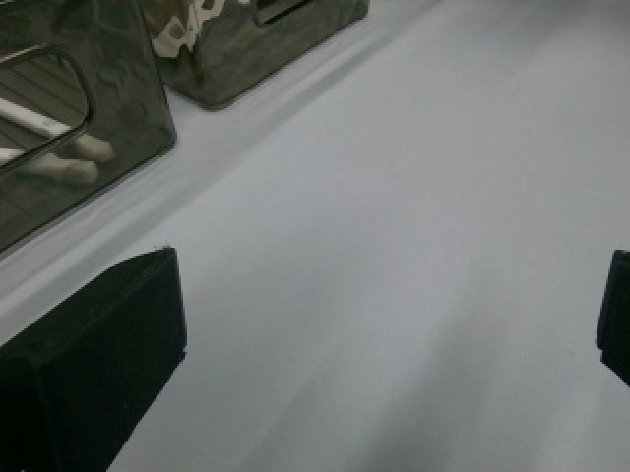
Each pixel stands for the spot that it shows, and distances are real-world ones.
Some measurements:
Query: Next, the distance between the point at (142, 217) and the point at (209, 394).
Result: about 8.2 cm
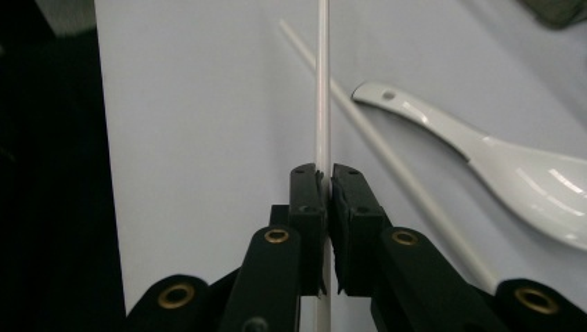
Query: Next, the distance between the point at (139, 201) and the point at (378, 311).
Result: about 12.6 cm
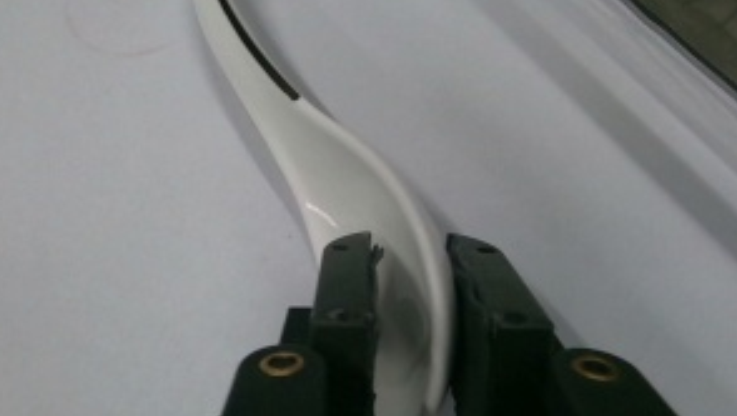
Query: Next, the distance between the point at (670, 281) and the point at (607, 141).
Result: about 3.5 cm
